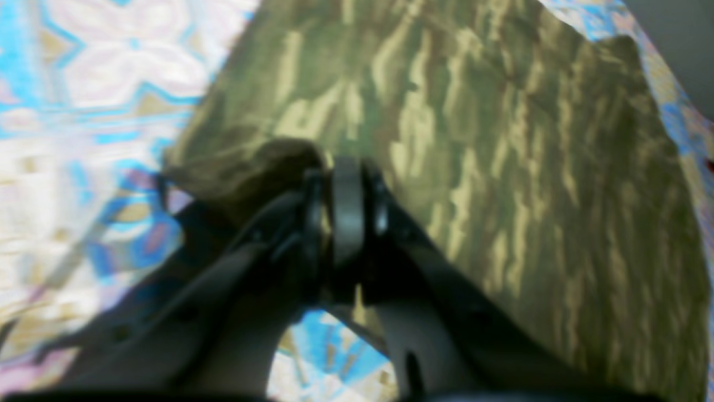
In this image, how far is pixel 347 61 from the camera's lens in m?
0.27

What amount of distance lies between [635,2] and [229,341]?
2.690ft

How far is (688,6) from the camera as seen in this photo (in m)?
0.59

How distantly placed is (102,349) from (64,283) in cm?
3.5

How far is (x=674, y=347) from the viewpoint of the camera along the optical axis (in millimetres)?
482

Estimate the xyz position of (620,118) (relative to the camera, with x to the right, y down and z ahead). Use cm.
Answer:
(37.4, -11.7, 51.5)

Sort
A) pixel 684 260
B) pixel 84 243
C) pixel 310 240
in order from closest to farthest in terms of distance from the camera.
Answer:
1. pixel 310 240
2. pixel 84 243
3. pixel 684 260

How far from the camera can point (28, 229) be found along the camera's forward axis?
14.8 centimetres

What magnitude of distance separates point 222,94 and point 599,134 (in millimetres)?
477

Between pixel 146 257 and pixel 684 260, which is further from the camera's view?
pixel 684 260

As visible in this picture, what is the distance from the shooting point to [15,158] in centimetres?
15.0

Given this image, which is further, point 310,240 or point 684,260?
point 684,260

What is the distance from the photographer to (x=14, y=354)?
5.40 inches

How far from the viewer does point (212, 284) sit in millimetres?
70

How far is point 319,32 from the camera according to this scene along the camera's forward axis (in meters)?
0.26

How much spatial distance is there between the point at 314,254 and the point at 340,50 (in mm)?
218

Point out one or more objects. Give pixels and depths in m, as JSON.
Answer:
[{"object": "cloth", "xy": [471, 129], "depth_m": 0.334}]

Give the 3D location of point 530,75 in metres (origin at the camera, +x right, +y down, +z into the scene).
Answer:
(0.198, -0.143, 0.409)
